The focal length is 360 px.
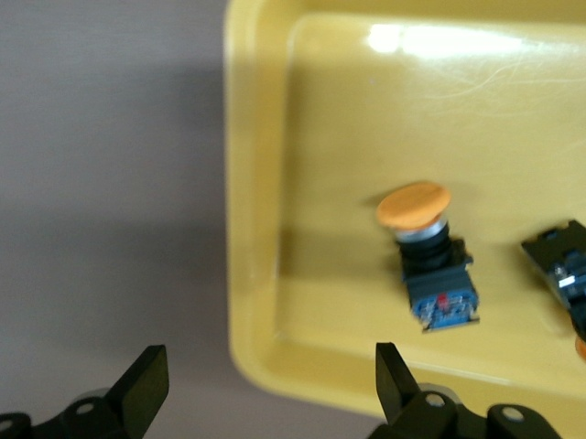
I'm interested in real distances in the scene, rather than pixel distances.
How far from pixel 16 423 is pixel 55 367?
30.7 centimetres

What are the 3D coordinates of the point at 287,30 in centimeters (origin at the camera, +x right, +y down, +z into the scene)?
(-0.4, -9.7, 17.9)

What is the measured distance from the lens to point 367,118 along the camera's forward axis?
193 millimetres

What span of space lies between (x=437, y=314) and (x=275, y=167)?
4.91 inches

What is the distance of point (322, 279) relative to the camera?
9.46 inches

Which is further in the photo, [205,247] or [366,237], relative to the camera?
[205,247]

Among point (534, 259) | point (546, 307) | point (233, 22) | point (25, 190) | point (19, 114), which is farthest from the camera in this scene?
point (25, 190)

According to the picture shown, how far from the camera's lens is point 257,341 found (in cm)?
24.6

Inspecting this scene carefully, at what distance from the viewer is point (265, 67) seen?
178 millimetres

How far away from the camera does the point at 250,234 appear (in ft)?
0.681

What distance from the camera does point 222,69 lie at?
0.198 m

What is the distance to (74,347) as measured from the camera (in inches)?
12.79

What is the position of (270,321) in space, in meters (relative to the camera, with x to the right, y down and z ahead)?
(-0.018, 0.072, 0.255)

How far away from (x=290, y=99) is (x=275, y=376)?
18.5 cm

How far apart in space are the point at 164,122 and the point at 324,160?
0.102 metres

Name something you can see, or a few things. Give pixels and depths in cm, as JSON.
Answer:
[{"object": "yellow button", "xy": [426, 246], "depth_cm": 18.4}]

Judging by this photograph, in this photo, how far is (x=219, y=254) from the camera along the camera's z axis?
249mm

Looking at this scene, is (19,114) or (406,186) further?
(19,114)
